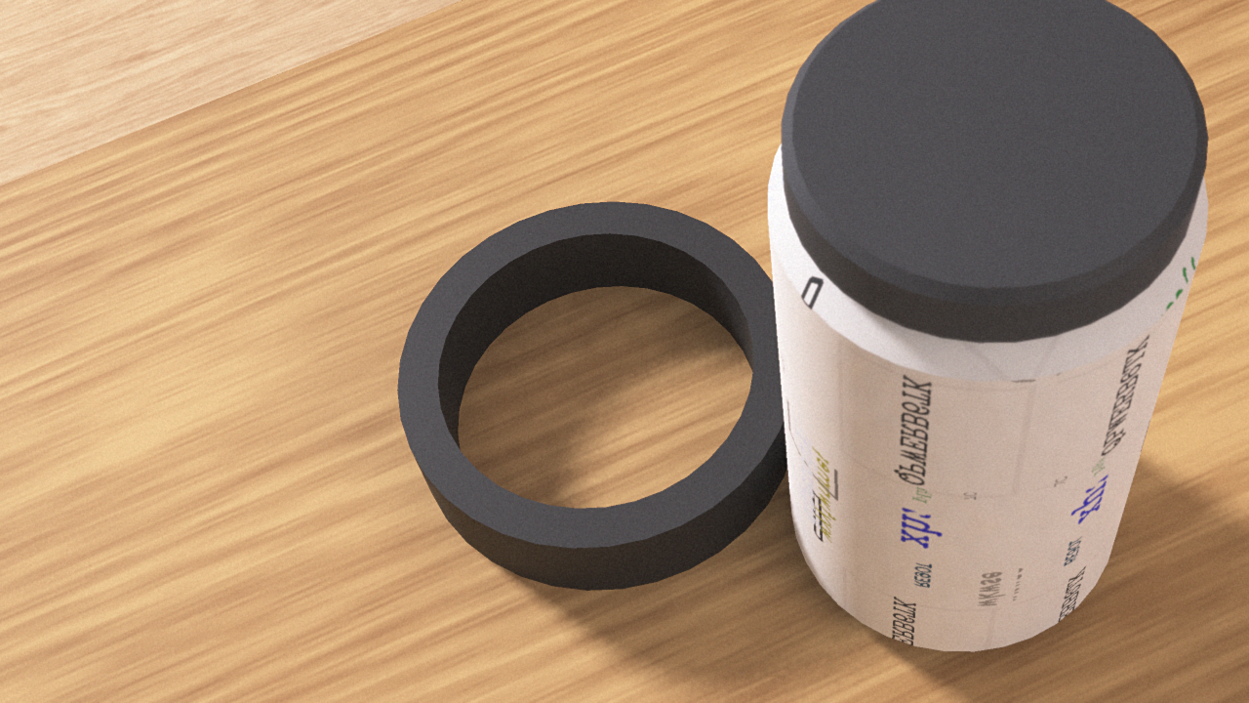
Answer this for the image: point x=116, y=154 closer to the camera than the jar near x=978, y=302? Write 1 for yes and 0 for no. 0
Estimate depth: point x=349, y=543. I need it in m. 0.415 metres
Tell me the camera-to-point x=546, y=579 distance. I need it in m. 0.400 metres
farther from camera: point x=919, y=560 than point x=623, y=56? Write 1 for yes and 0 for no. 0
